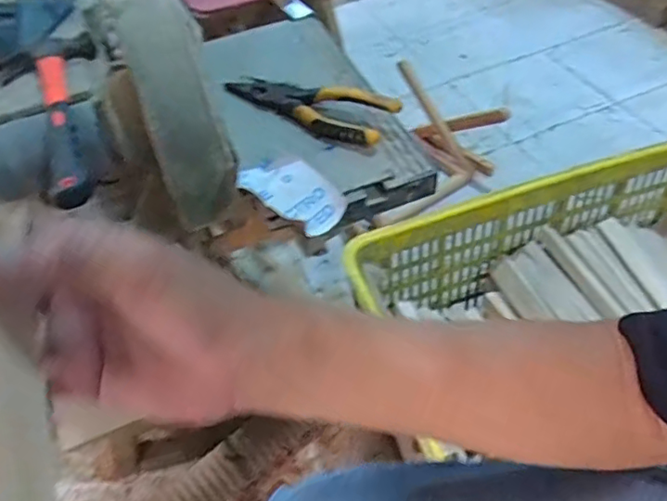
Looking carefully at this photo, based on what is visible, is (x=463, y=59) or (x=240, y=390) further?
(x=463, y=59)

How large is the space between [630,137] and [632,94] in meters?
0.15

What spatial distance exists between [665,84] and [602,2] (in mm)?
495

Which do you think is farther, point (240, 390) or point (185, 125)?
point (185, 125)

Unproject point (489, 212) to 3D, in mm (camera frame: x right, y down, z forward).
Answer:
(219, -53, 791)

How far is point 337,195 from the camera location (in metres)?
0.47

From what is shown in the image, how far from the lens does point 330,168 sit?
19.74 inches

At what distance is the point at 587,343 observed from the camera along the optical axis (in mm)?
310

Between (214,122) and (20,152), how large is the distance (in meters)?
0.20

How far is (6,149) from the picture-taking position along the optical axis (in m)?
0.54

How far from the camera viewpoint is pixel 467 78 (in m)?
1.52

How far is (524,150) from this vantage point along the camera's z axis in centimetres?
130.9

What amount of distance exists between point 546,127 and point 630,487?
1156 mm

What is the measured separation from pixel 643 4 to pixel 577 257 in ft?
4.01

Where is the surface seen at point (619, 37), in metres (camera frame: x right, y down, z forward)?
(0.782, -0.582, 1.539)

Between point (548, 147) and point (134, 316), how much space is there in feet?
4.13

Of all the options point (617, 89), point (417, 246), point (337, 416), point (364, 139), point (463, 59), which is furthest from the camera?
point (463, 59)

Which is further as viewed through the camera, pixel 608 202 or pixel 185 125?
pixel 608 202

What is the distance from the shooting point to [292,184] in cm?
49.3

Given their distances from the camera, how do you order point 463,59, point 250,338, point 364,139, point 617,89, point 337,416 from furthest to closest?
1. point 463,59
2. point 617,89
3. point 364,139
4. point 337,416
5. point 250,338

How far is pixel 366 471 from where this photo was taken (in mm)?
339

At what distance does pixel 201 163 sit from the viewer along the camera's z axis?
0.51 m

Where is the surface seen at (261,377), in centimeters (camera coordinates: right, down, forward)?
(-3.3, 5.8, 25.6)
